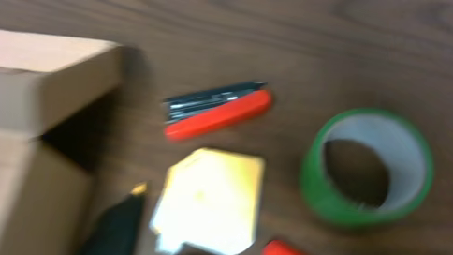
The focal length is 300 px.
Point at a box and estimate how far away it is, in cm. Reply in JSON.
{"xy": [0, 82], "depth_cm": 29.0}
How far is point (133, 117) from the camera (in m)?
0.306
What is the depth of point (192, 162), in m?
0.266
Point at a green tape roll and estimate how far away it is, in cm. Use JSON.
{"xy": [367, 126], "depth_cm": 25.5}
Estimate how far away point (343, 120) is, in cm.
24.7
